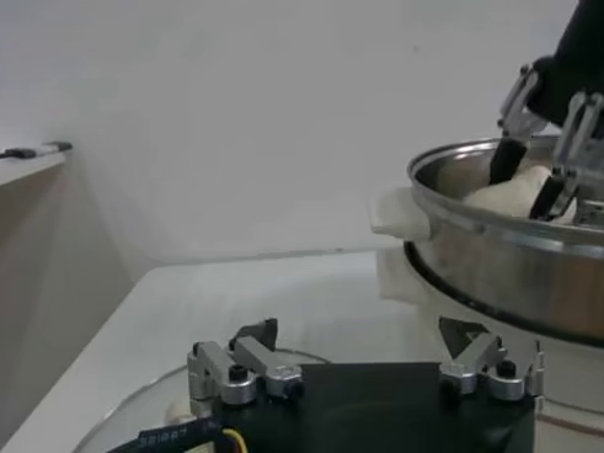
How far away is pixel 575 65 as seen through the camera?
10.34 inches

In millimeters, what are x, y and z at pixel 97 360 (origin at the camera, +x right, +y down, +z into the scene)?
(-244, 160, 504)

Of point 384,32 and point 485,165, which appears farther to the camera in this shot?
point 384,32

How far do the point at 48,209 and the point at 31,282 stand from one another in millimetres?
149

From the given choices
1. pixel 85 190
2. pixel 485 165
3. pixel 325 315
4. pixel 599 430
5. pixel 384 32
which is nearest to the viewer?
pixel 599 430

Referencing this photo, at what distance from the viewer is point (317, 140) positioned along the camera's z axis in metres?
0.643

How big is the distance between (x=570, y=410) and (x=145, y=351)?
45.2cm

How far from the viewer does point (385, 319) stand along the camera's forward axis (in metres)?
0.513

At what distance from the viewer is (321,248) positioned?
0.709 metres

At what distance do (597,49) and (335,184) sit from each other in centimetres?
44.2

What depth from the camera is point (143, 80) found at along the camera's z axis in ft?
2.054

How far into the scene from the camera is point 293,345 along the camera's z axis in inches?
19.15

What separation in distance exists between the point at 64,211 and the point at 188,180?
21.9cm

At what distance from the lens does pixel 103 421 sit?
1.353 feet

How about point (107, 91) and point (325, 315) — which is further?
point (107, 91)

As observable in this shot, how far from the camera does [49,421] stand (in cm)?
42.3

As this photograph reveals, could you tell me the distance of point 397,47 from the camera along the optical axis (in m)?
0.584

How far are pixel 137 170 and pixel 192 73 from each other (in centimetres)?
18.2

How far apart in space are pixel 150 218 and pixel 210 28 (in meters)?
0.317

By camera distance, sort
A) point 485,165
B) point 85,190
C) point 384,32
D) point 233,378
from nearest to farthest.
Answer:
point 233,378, point 485,165, point 384,32, point 85,190

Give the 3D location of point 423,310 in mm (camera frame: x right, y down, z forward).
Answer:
(105, 72, 338)

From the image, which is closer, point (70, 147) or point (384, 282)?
point (384, 282)

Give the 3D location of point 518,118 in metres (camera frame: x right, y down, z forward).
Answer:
(0.173, -0.086, 0.307)
